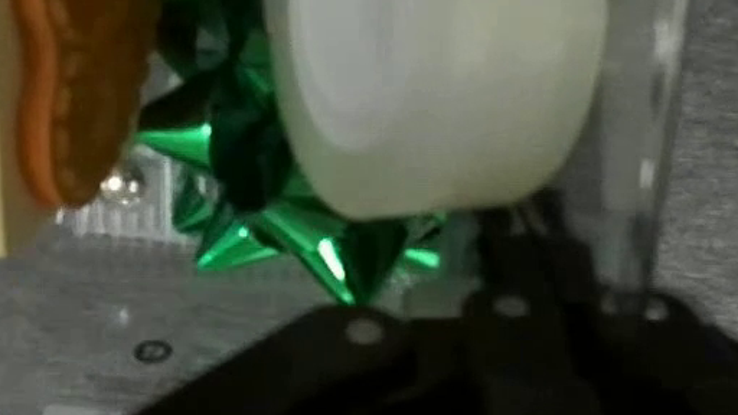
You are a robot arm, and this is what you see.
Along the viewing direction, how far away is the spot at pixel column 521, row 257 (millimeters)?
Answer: Somewhere near 144 mm.
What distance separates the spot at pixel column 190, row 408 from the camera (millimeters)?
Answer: Roughly 106 mm from the viewpoint.
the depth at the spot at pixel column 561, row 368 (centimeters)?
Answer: Roughly 11.1 cm from the viewpoint.
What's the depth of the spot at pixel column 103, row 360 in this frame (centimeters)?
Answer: Its depth is about 29.1 cm.
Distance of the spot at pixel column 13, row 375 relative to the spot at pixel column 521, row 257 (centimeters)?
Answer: Close to 19.4 cm.
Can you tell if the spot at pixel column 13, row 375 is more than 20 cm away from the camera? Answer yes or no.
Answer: yes
